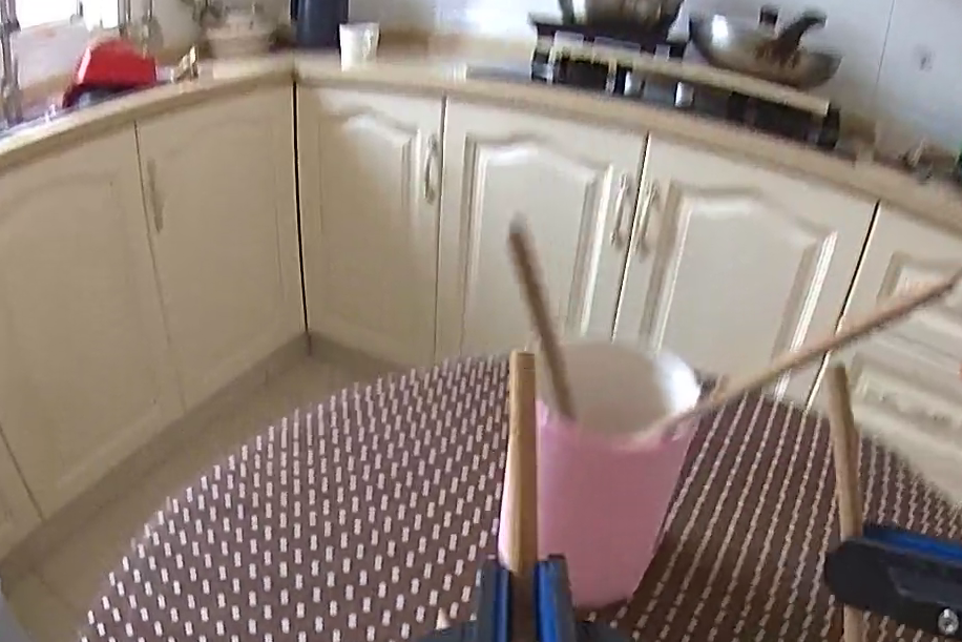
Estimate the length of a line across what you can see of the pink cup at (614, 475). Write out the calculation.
Real size ≈ 12.9 cm
Endpoints: (608, 604), (621, 346)
Apparent size = √((621 − 608)² + (604 − 346)²) = 258 px
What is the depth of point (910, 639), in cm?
30.7
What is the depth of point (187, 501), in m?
0.34
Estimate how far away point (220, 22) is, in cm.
144.9
